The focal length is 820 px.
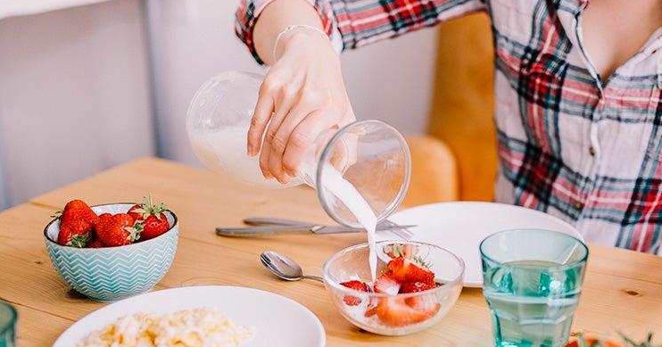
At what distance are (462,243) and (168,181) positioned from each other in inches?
19.2

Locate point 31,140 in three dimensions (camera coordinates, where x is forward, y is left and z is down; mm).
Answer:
(3012, 1060, -119)

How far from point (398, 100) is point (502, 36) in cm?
78

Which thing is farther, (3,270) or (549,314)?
(3,270)

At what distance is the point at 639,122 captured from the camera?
4.03ft

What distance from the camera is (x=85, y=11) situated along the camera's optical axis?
270 cm

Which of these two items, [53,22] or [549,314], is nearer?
[549,314]

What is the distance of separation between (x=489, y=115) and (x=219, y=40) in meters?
1.02

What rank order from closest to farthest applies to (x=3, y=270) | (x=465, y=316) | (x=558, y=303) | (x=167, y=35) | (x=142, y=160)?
1. (x=558, y=303)
2. (x=465, y=316)
3. (x=3, y=270)
4. (x=142, y=160)
5. (x=167, y=35)

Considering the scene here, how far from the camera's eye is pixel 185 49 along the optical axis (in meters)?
2.55

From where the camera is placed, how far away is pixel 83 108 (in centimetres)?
285

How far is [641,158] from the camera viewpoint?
1.25 metres

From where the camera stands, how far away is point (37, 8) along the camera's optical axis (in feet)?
6.99

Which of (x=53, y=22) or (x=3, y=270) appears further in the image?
(x=53, y=22)

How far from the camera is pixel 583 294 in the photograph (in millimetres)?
861

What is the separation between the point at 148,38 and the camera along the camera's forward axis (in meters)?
2.54

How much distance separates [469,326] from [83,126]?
2.32 m

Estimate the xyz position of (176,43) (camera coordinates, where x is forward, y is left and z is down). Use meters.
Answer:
(2.57, 0.48, -0.40)

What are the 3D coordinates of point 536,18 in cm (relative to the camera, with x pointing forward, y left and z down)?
(130, -33, -25)

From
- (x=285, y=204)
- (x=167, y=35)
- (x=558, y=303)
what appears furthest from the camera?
(x=167, y=35)

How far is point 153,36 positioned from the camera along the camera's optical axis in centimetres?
253

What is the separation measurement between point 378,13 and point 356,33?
5 centimetres

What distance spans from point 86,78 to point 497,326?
232 centimetres
